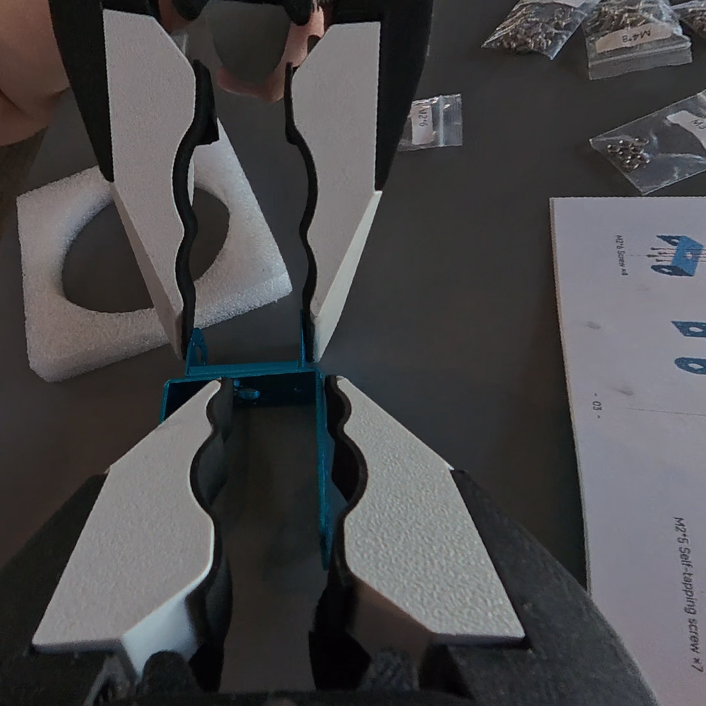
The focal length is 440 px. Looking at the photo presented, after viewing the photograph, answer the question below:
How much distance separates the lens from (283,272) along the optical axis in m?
0.191

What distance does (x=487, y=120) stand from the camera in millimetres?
253

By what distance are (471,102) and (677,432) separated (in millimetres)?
190

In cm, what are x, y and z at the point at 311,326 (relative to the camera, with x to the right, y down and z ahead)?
(-1.7, -0.8, 16.3)

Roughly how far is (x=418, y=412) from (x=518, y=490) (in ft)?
0.138

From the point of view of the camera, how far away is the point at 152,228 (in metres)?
0.140

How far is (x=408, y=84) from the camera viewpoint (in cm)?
14.1

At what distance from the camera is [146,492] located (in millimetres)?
80

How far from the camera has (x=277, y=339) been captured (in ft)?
0.615

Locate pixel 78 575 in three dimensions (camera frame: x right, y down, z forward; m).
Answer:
(-0.045, 0.036, 0.061)

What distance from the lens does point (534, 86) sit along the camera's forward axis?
0.264 m

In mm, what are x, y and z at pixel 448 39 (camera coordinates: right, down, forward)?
(48, -171, 292)

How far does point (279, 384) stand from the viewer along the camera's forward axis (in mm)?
156

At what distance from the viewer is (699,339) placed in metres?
0.177
